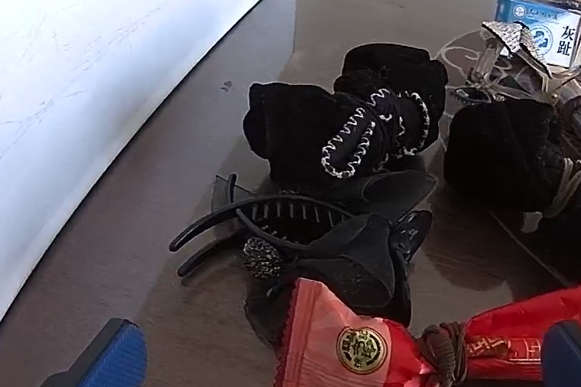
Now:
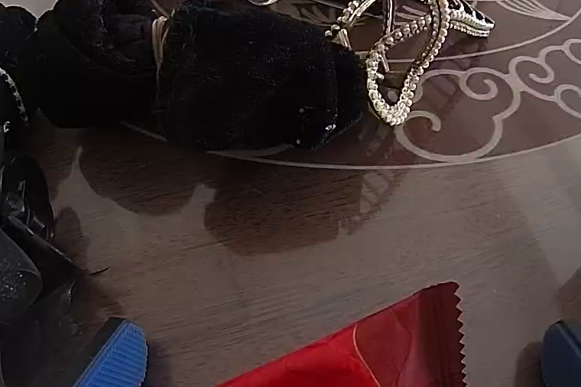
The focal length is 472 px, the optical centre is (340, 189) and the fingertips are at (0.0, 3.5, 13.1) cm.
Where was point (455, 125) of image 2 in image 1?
out of view
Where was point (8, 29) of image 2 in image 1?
[435, 77]
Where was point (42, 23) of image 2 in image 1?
[499, 108]
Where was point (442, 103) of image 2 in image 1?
out of view
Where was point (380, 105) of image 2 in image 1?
out of view
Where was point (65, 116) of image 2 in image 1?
[463, 178]
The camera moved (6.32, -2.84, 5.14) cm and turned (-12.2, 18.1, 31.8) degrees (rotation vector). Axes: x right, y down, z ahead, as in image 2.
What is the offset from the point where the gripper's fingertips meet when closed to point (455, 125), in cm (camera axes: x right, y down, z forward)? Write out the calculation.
Same point in image 1: out of view, so can't triangulate
Depth by eye ≈ 15.4 cm
Right of the camera ≈ 3.9 cm
Down from the camera ≈ -2.2 cm
Offset = (right, down, depth) − fingertips = (3.9, -2.2, 15.4) − (0.0, 3.5, 13.1) = (3.9, -5.7, 2.3) cm
Between the fingers? no
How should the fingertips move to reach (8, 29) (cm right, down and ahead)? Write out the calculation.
Same point in image 1: (435, 77)
Lens distortion: too large to triangulate
Depth by eye ≈ 13.7 cm
Right of the camera ≈ -12.4 cm
Down from the camera ≈ -6.0 cm
Offset = (right, down, depth) − fingertips = (-12.4, -6.0, 13.7) − (0.0, 3.5, 13.1) = (-12.4, -9.5, 0.6) cm
Between the fingers? no
